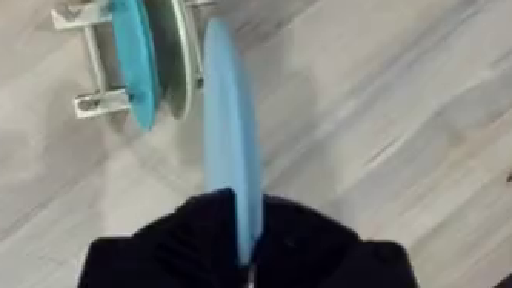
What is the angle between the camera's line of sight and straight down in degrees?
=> 12 degrees.
